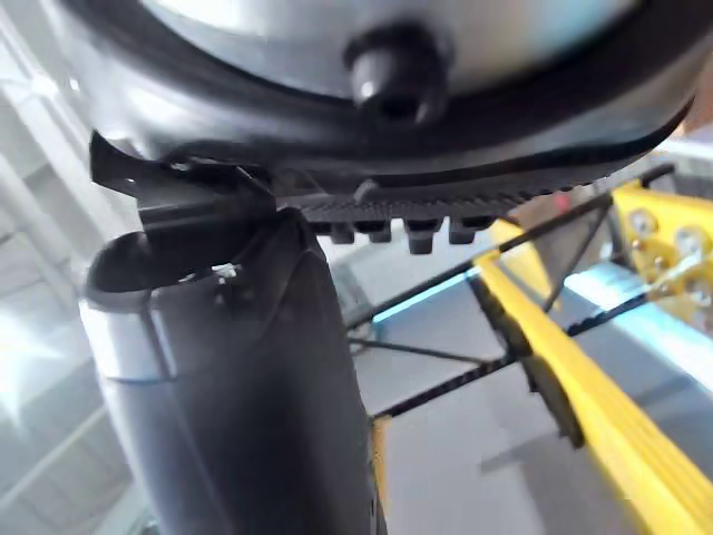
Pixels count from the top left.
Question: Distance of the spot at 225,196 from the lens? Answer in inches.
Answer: about 2.5 in

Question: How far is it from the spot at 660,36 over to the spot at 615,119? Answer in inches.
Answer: about 0.5 in

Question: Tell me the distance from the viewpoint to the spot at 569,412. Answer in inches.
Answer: about 24.1 in

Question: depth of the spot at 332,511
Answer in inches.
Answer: about 2.8 in

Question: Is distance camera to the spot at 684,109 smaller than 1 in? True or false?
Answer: false

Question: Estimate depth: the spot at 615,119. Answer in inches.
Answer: about 2.2 in

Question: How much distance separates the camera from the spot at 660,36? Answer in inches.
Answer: about 1.9 in

